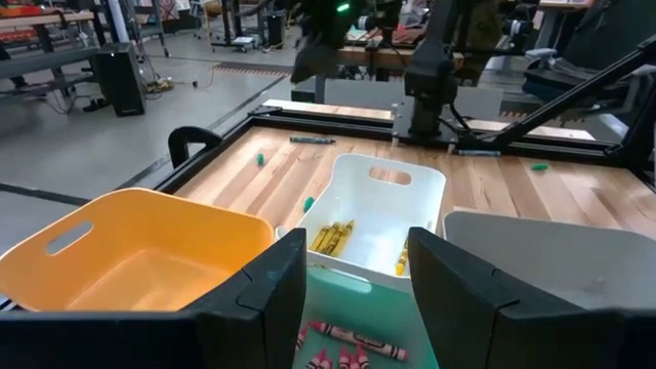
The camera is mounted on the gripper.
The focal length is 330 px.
If you kept only the pixel columns with index below width / 2, would the part of the white bin at (590, 264) still be visible? -> No.
Which half of the photo would you search to find the part of the white bin at (590, 264), right or left? -> Right.
